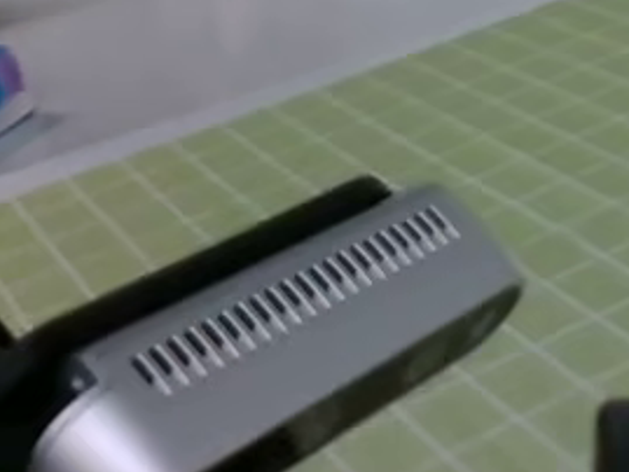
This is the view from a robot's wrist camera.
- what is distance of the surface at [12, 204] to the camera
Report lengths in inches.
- 36.4 in
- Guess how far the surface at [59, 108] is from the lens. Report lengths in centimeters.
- 107.6 cm
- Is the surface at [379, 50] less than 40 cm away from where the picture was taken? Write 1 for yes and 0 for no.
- 0
